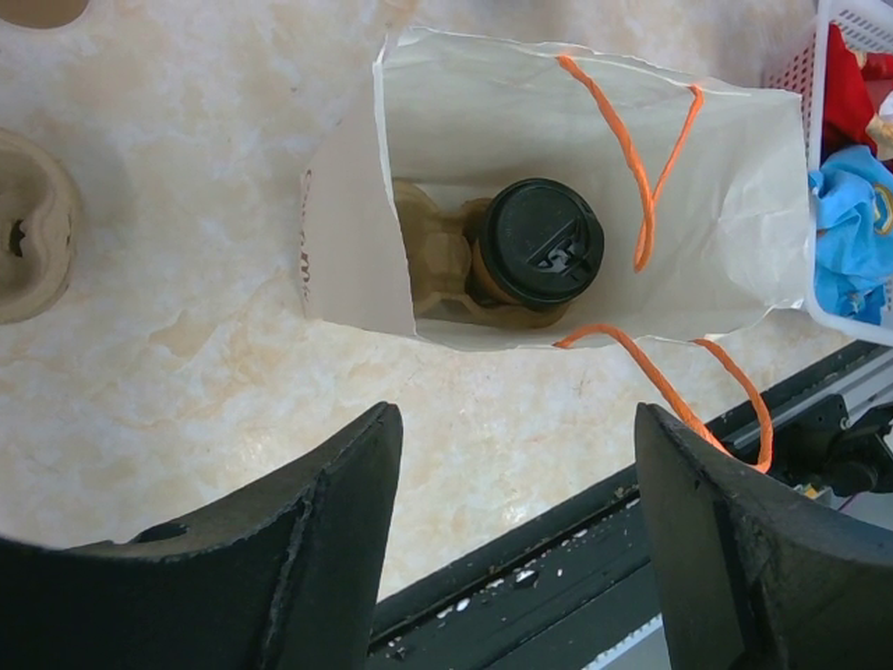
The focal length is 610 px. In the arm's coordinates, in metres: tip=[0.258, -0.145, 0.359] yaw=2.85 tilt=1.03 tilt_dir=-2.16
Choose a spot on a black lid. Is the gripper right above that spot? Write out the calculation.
Black lid: pixel (542, 237)
Where the gripper would land: (316, 396)
Gap right in the image ≈ 0.124 m
Gap up in the image ≈ 0.107 m
Image right, in the arm's axes = (cos(yaw), sin(yaw)) = (cos(2.85), sin(2.85)) = (-0.958, 0.287)
Image up, in the arm's axes = (-sin(yaw), cos(yaw)) = (-0.287, -0.958)
Move = gap right * image right + gap up * image up = 0.124 * (-0.958, 0.287) + 0.107 * (-0.287, -0.958) = (-0.150, -0.067) m
Target = tip + move = (0.258, -0.145) + (-0.150, -0.067) = (0.108, -0.212) m
Length of the move = sqrt((-0.150)^2 + (-0.067)^2) = 0.164 m
Lined up (within 0.02 m)? 0.164 >= 0.02, so no
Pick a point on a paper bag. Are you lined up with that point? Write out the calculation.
Paper bag: pixel (470, 119)
Where the gripper would land: (316, 396)
Gap right in the image ≈ 0.056 m
Gap up in the image ≈ 0.159 m
Image right, in the arm's axes = (cos(yaw), sin(yaw)) = (cos(2.85), sin(2.85)) = (-0.958, 0.287)
Image up, in the arm's axes = (-sin(yaw), cos(yaw)) = (-0.287, -0.958)
Move = gap right * image right + gap up * image up = 0.056 * (-0.958, 0.287) + 0.159 * (-0.287, -0.958) = (-0.099, -0.136) m
Target = tip + move = (0.258, -0.145) + (-0.099, -0.136) = (0.159, -0.281) m
Length of the move = sqrt((-0.099)^2 + (-0.136)^2) = 0.168 m
Lined up (within 0.02 m)? 0.168 >= 0.02, so no
